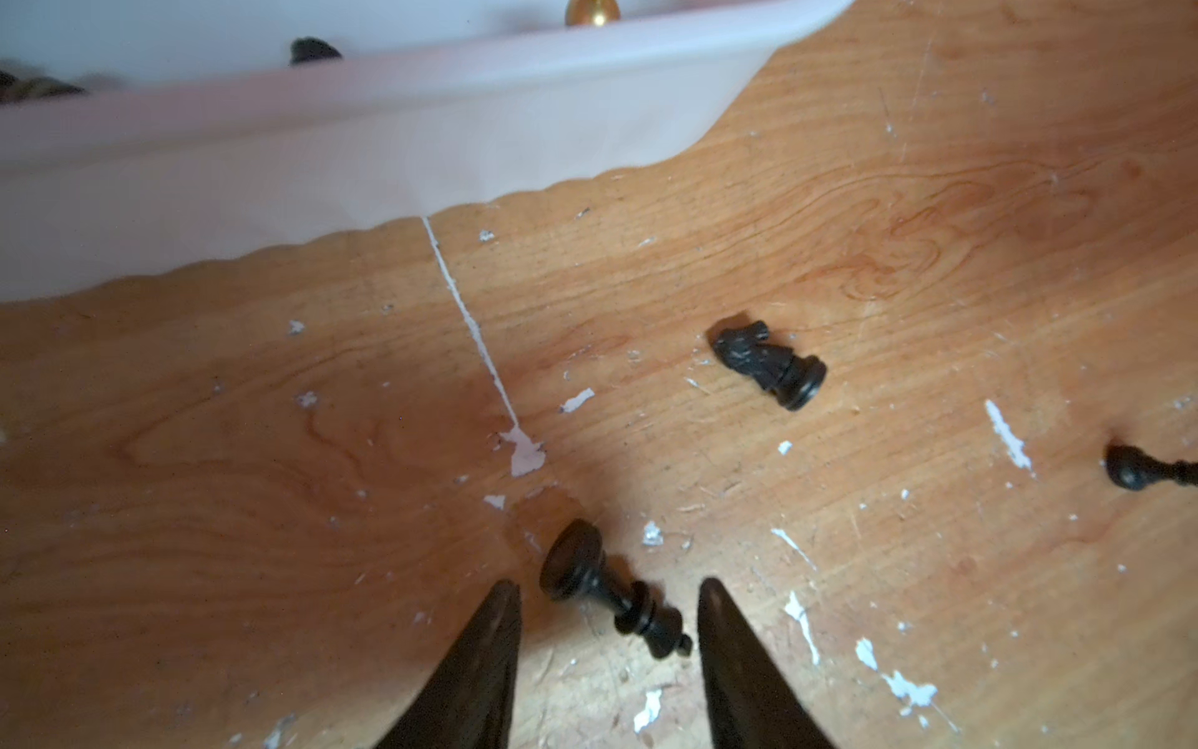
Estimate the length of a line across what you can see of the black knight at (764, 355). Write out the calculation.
True size ≈ 3.2 cm
Edges: (725, 328), (817, 393)
Apparent size = √((817 − 725)² + (393 − 328)²) = 113 px
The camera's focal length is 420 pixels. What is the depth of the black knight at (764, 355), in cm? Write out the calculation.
Distance = focal length × true size ÷ apparent size = 420 × 3.2 ÷ 113 = 11.9 cm
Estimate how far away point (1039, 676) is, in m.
0.14
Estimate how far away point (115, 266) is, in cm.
9.3
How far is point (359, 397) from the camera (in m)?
0.11
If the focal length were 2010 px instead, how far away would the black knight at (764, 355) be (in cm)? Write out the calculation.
Distance = focal length × true size ÷ apparent size = 2010 × 3.2 ÷ 113 = 56.9 cm
